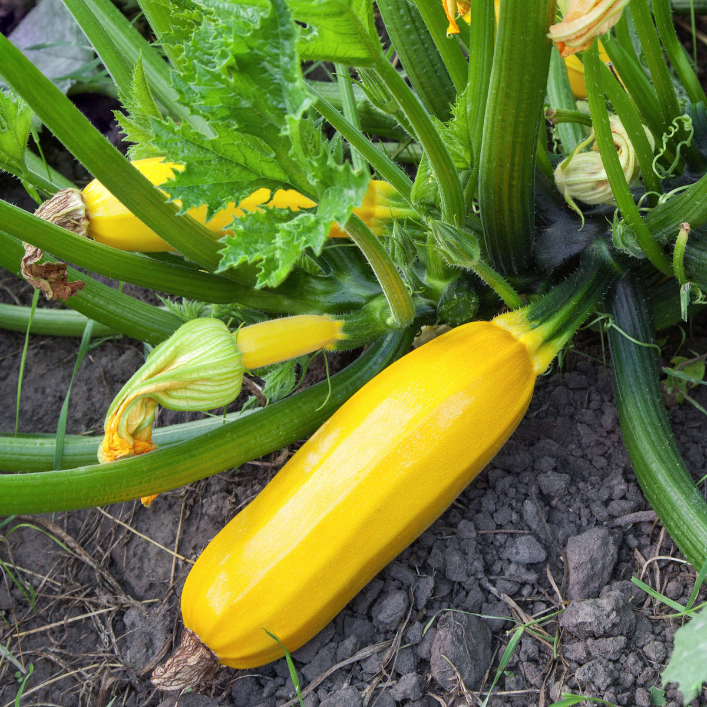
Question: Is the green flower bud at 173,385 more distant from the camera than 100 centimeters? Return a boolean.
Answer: false

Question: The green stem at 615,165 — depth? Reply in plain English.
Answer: It's roughly 47.9 centimeters from the lens.

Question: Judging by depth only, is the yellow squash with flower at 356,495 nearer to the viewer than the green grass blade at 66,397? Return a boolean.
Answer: true

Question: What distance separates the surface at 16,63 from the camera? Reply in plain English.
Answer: Estimated at 41.5 centimeters.

